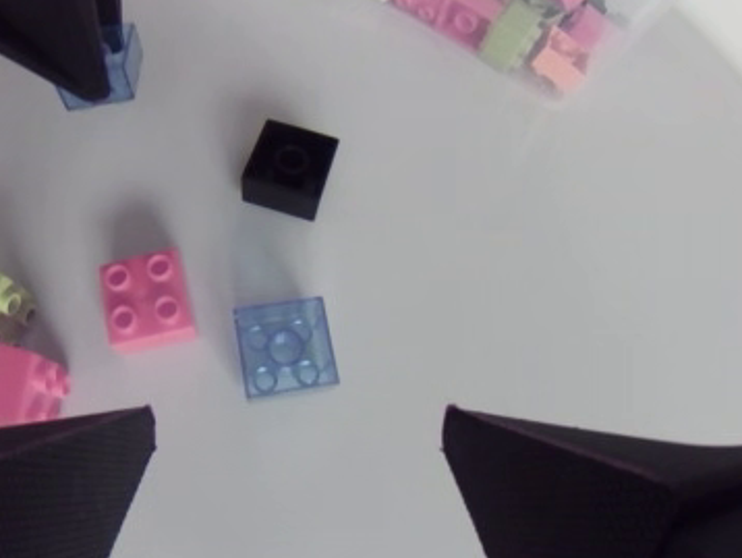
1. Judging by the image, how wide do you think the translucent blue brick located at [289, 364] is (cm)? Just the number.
3.2
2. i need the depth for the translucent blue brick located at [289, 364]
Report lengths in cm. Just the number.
16.1
